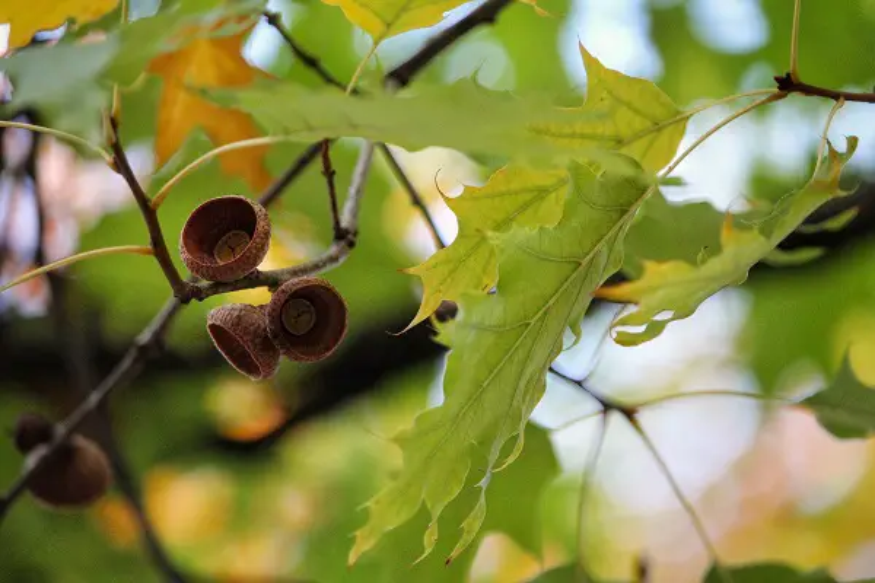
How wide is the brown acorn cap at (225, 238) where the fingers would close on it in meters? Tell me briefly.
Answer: 0.016 m wide.
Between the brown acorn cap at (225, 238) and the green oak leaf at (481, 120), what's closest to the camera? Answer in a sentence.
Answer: The green oak leaf is closest.
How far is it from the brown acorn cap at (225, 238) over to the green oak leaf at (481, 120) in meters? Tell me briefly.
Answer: roughly 0.090 m
